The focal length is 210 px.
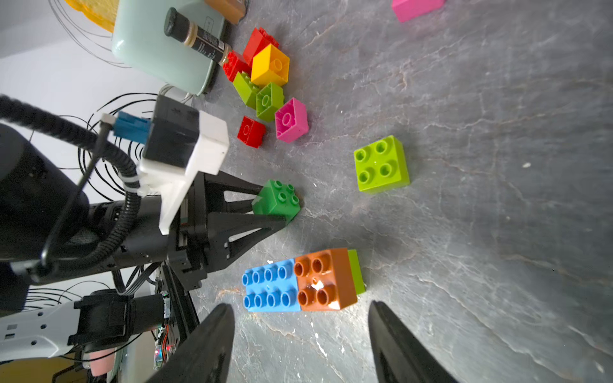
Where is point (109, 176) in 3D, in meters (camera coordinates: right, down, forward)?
(-0.509, -0.035, 0.570)

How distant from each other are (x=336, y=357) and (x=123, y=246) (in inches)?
7.64

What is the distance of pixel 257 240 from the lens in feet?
0.735

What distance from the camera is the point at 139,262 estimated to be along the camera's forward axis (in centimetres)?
18.1

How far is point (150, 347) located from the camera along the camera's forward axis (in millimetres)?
537

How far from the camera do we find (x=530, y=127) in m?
0.117

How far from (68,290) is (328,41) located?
0.883 m

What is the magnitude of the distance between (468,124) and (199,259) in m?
0.219

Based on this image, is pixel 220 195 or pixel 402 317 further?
pixel 220 195

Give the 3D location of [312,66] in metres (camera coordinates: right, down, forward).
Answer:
(0.014, -0.134, 0.247)

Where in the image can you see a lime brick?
[356,271]

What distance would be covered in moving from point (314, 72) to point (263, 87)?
7.9cm

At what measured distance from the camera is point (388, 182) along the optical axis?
148 mm

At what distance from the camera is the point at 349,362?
0.171m

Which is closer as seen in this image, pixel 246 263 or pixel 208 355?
pixel 208 355

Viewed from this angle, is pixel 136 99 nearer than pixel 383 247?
No

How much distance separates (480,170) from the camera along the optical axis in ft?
0.427

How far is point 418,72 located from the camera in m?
0.163
